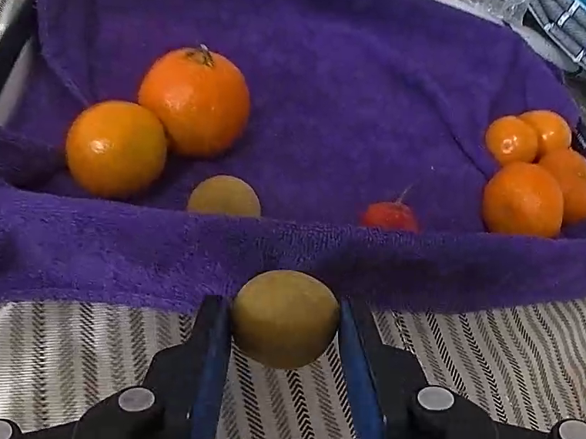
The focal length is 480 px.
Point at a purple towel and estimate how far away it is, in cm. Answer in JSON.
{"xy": [378, 86], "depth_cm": 26.0}
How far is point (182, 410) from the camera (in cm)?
7.6
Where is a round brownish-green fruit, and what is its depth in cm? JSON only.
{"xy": [284, 316], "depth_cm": 11.3}
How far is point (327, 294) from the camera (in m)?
0.120
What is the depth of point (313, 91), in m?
0.239
